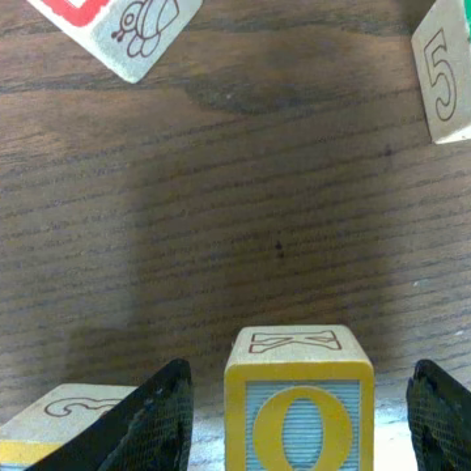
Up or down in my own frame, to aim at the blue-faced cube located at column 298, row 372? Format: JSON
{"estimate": "up"}
